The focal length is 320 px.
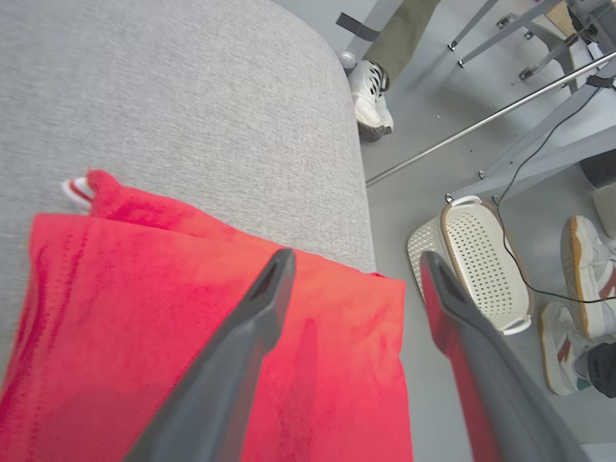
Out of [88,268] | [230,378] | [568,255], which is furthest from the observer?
[568,255]

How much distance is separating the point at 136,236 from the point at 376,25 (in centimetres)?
50.7

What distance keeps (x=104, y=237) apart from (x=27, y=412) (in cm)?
6.4

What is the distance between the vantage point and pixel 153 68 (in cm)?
21.1

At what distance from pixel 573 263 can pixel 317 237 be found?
811 mm

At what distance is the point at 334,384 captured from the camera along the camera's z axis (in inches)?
7.49

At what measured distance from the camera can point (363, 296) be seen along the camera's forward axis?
217 mm

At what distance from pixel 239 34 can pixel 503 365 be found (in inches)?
11.42

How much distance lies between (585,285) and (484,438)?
35.97 inches

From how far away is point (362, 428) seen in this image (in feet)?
0.615

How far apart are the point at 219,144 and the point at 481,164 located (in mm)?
1264

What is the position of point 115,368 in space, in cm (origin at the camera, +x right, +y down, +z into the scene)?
(-7.0, 5.0, 12.1)

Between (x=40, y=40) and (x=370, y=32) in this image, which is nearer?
(x=40, y=40)

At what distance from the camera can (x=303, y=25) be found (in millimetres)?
321

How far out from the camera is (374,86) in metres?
0.681

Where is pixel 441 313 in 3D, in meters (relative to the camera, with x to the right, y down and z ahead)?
(0.035, 0.022, 0.080)

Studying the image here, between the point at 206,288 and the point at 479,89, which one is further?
the point at 479,89

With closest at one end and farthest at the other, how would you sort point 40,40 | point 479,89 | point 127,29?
1. point 40,40
2. point 127,29
3. point 479,89

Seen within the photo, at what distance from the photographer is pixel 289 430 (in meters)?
0.171

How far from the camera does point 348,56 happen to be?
53.0 cm

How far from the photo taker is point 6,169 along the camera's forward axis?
0.516ft

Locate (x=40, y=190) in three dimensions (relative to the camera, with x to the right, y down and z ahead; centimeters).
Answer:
(-12.7, -2.0, 16.2)

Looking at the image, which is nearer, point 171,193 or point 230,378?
point 230,378
